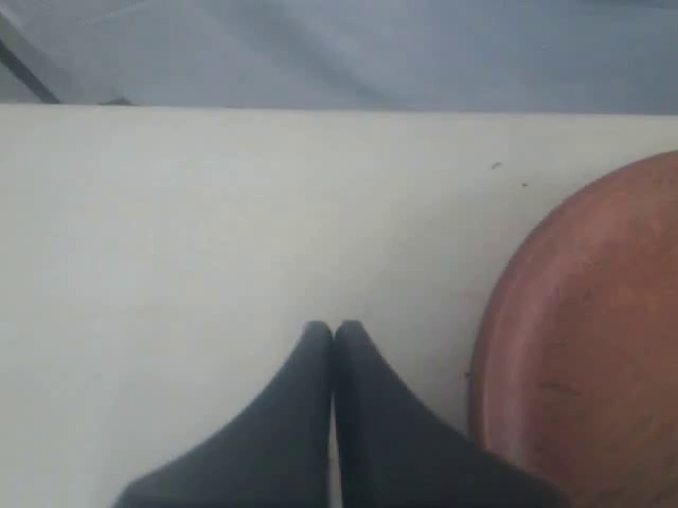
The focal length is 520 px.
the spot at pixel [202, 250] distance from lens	19 centimeters
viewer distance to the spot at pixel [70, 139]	22 centimeters
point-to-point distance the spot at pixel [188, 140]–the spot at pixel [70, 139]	5 centimeters
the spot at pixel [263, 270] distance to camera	19 centimeters
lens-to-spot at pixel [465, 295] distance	18 centimeters
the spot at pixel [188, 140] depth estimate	21 centimeters
